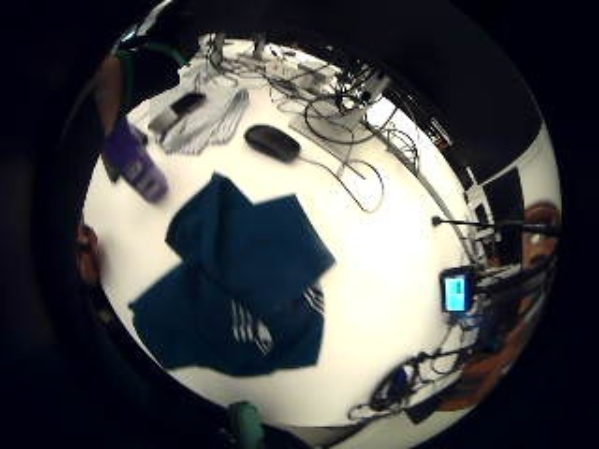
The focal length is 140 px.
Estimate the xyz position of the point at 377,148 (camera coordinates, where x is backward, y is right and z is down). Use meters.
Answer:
(-0.375, 0.214, -0.197)

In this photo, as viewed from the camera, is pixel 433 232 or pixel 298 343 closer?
pixel 298 343

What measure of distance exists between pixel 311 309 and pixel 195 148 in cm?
31.5

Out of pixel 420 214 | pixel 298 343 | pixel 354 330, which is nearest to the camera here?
pixel 298 343

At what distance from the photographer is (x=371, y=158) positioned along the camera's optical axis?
1.134 feet

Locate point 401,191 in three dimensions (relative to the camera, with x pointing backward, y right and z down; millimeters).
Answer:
(-345, 265, -65)

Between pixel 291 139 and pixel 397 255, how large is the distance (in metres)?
0.319

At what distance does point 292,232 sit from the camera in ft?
0.611

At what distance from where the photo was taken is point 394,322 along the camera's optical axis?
0.220 meters

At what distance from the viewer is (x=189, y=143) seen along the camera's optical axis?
200 mm

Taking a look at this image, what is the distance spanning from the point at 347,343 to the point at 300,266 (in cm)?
16.7

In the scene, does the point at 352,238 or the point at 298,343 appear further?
the point at 352,238

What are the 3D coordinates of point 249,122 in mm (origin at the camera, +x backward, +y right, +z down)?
(-261, -116, -197)

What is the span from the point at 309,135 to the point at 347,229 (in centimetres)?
21.3

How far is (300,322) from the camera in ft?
0.497

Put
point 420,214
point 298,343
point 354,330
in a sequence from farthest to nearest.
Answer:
1. point 420,214
2. point 354,330
3. point 298,343

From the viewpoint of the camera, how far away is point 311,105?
12.85 inches

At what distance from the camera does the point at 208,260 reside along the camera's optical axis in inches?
5.43

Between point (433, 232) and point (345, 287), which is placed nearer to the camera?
point (345, 287)

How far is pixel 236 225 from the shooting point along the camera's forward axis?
0.562ft

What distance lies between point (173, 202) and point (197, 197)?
0.047 metres

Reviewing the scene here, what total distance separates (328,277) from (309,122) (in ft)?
1.082

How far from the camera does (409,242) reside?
0.972 feet
